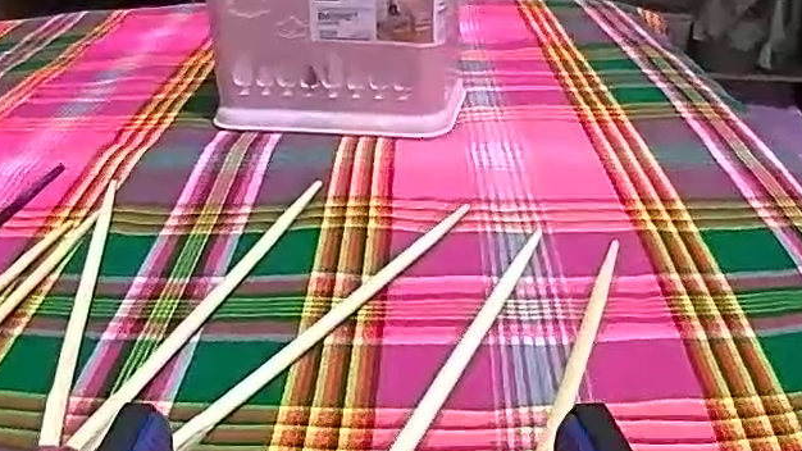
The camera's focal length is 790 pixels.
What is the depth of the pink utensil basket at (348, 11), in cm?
46.2
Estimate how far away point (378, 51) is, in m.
0.44
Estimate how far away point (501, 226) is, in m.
0.35
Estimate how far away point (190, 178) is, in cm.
41.1
